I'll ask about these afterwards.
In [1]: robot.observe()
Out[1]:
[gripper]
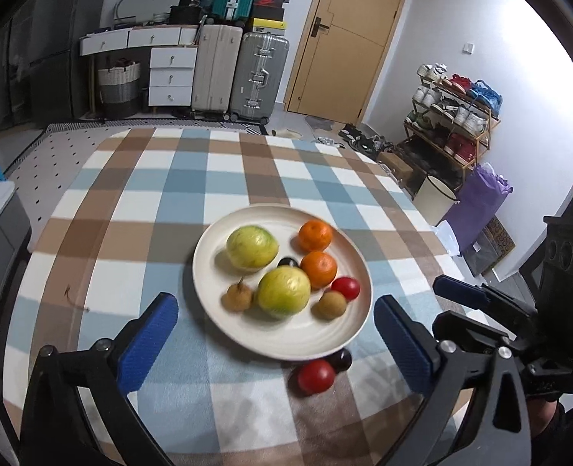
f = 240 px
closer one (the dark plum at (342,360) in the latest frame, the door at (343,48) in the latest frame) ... the dark plum
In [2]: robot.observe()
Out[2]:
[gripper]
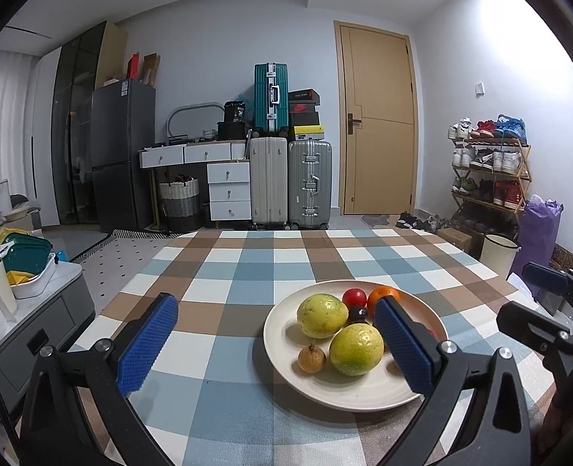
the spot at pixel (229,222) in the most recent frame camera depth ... 243.8 centimeters
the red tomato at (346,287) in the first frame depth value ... 29.0 centimeters
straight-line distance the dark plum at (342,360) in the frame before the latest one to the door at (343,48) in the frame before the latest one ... 331.2 centimeters
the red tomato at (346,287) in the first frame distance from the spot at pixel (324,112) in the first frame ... 321.6 centimeters
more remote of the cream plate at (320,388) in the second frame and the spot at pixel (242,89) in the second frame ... the spot at pixel (242,89) in the second frame
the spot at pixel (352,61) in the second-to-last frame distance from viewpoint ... 244.1 centimeters
